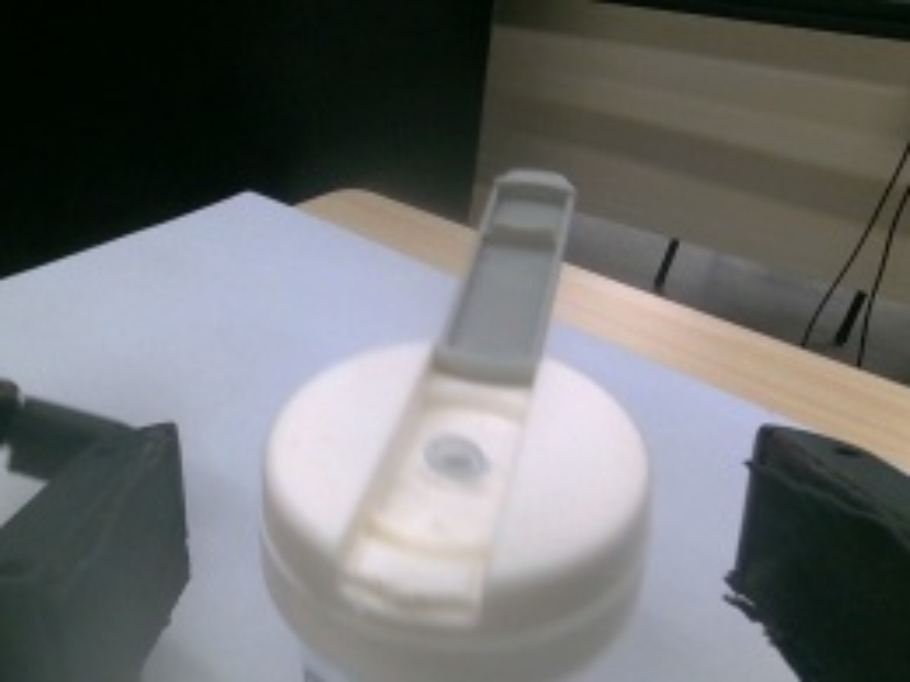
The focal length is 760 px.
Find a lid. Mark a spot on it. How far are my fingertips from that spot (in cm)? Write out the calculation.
Where the fingertips would meet: pixel (454, 463), depth ~ 11.2 cm
Lid: pixel (453, 480), depth ~ 14.8 cm
Ahead = object depth - fingertip depth = 14.8 - 11.2 = 3.6 cm
Right of the fingertips ~ 0.3 cm
Down from the fingertips ~ 0.6 cm
Distance = sqrt(ahead**2 + right**2 + down**2) = sqrt(3.6**2 + 0.3**2 + 0.6**2) = 3.7 cm
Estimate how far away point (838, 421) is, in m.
0.379
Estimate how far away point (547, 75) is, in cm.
147.7
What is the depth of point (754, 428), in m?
0.340
